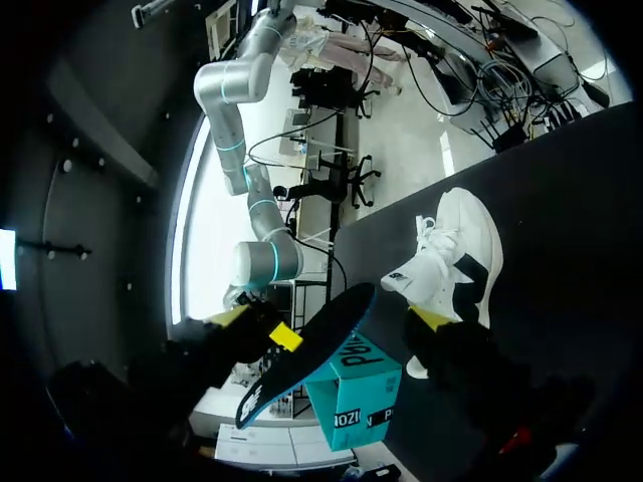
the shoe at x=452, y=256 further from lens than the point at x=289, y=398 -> No.
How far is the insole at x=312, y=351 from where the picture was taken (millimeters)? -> 194 mm.
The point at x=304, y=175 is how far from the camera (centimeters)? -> 275.6 cm.
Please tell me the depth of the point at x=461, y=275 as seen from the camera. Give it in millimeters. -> 232 mm.
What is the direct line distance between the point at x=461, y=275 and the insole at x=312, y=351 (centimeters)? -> 20.6 cm.
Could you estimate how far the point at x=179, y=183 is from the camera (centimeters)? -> 250.8 cm.
